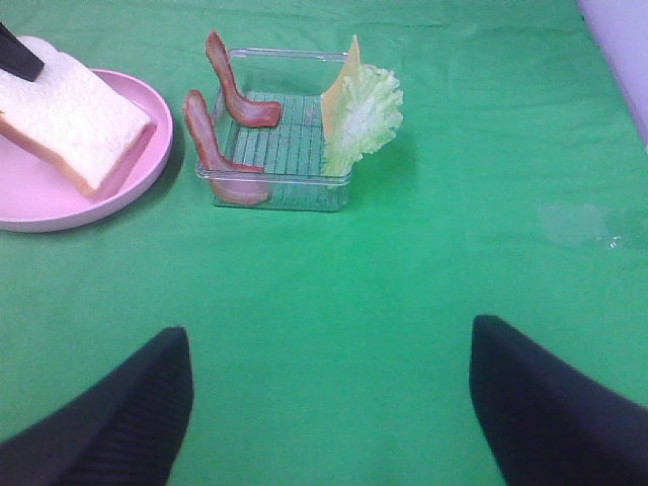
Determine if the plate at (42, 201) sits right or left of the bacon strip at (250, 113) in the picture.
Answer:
Left
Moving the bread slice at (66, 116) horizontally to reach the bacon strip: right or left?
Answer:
Right
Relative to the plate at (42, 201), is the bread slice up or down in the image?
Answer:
Up
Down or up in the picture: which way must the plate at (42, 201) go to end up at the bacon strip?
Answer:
Up
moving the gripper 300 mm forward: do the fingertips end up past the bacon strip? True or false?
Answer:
False
